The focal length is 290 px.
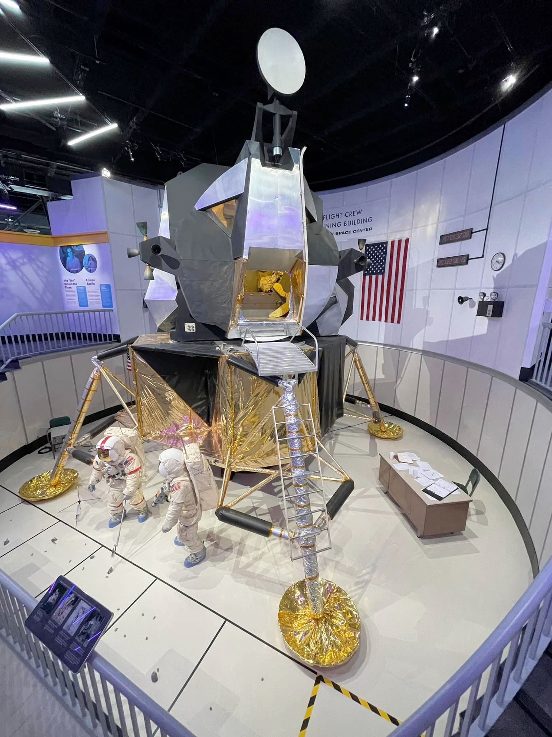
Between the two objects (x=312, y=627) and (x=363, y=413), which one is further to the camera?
(x=363, y=413)

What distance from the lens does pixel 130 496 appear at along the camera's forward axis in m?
3.80

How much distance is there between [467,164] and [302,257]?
4059 mm

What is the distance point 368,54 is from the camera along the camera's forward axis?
3727 mm

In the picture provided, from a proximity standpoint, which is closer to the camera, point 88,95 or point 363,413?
point 88,95

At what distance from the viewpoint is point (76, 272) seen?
7941mm

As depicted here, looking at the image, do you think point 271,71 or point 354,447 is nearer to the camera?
point 271,71

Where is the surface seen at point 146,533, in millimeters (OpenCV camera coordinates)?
(-1706, 2159, 3865)

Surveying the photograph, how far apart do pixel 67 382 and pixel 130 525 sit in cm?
374

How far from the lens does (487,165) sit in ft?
16.0

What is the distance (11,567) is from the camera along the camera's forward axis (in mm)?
3391

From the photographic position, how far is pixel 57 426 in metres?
5.30

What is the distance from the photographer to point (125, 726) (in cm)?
171

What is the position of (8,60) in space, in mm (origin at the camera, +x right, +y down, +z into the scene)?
(-3640, -4178, 4004)

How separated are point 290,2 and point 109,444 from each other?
17.2 feet

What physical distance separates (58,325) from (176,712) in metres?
6.72

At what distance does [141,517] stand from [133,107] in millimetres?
6358

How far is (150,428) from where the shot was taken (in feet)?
14.6

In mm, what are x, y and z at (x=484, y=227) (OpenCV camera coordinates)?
(3551, -2384, 5000)

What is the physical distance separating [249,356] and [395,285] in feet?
15.9

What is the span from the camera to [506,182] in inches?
180

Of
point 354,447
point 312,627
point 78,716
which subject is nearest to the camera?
point 78,716

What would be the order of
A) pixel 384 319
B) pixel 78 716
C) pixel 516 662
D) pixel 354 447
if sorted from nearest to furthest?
pixel 516 662 → pixel 78 716 → pixel 354 447 → pixel 384 319
